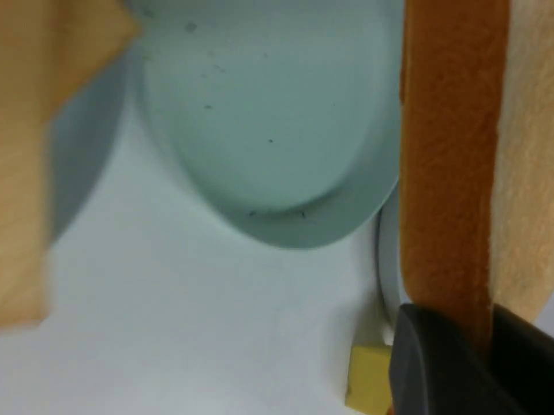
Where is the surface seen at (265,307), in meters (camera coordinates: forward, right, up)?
(0.262, -0.006, -0.051)

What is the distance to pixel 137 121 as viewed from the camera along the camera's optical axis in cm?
20.7

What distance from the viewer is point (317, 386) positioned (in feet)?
0.955

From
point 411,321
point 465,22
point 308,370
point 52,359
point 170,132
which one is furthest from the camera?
point 308,370

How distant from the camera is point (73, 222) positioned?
19.1 centimetres

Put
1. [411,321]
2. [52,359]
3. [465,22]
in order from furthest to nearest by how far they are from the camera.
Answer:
[52,359], [411,321], [465,22]

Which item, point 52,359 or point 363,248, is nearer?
point 52,359

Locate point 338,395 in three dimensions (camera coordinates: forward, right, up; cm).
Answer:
(30.4, 3.5, -10.9)

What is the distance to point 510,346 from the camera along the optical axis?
10.1cm

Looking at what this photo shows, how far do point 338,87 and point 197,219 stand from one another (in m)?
0.119

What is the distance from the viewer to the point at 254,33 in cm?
24.8

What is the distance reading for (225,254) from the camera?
243 mm

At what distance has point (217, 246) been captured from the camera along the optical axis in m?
0.240

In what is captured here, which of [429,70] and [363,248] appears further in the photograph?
[363,248]

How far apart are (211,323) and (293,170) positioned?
8.8 cm

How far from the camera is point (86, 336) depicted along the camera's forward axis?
0.196 meters

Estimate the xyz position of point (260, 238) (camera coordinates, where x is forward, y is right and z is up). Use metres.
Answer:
(0.243, -0.008, -0.014)

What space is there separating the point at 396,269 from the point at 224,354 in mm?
126

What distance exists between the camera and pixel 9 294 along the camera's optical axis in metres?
0.135

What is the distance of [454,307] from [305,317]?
0.647ft

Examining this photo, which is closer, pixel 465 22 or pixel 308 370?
pixel 465 22

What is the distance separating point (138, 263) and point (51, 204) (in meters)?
0.048

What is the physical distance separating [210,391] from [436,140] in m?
0.190
